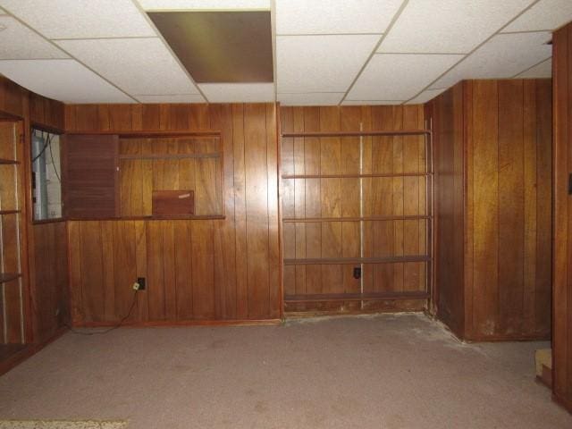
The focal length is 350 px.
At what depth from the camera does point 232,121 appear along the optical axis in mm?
3381

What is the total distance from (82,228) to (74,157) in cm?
67

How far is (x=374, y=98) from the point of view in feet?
10.9

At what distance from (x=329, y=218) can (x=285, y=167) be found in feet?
2.26

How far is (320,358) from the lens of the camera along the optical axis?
2664mm

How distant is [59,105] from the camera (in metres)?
3.26

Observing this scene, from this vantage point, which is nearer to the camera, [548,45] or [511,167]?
[548,45]

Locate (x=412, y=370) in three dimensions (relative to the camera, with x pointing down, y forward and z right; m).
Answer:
(1.09, 2.47, 0.88)

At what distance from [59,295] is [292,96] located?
2.78 m

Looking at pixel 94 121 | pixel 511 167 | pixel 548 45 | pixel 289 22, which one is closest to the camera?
pixel 289 22

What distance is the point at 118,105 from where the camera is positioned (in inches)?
132

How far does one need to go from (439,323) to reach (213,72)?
294cm

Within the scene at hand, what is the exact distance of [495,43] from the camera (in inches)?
84.0

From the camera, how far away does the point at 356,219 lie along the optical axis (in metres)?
3.48

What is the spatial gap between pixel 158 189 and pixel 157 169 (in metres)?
0.20

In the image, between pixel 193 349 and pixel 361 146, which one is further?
pixel 361 146

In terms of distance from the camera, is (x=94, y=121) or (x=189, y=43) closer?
(x=189, y=43)

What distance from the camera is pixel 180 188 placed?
3578 millimetres

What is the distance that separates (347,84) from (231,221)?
1.61m

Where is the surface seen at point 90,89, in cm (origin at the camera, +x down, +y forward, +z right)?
(-102, 288, -159)

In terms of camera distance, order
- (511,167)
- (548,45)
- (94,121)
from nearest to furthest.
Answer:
(548,45) → (511,167) → (94,121)

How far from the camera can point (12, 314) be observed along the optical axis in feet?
9.34

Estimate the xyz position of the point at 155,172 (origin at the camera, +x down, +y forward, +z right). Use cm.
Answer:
(-42, 357, -131)
